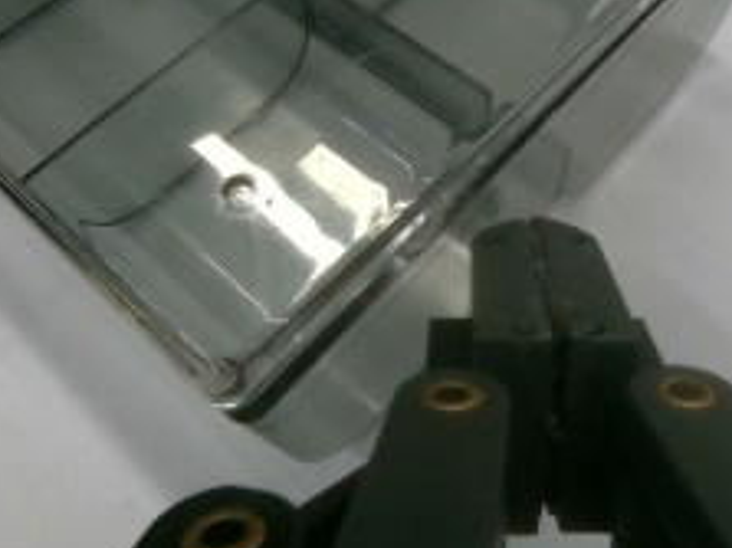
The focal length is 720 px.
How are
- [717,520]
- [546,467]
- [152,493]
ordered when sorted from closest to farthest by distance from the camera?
[717,520] → [546,467] → [152,493]

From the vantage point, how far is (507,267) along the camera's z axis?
8.7 centimetres

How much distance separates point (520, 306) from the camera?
0.258 feet

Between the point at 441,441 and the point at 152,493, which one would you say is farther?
the point at 152,493

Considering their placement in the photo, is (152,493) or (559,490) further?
(152,493)

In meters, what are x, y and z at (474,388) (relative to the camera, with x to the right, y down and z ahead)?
(0.011, 0.011, 0.069)

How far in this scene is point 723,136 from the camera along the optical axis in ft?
0.433

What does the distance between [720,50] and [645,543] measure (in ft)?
0.375

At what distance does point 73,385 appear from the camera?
0.130m

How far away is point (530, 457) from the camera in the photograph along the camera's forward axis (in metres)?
0.074

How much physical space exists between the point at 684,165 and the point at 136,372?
0.107 meters

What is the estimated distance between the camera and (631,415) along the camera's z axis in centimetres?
6.5

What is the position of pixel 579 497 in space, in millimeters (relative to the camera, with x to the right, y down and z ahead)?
(22, 23, 74)

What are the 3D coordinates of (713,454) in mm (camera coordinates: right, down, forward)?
(29, 15, 58)

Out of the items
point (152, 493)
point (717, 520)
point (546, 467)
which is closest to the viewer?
point (717, 520)

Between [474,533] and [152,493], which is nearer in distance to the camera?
[474,533]

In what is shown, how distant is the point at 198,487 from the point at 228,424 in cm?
1.1

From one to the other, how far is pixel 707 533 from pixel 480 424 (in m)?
0.021

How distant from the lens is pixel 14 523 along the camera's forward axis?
12.2cm

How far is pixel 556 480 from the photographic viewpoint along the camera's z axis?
0.075 m

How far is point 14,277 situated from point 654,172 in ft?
0.397

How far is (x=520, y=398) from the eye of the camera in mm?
74
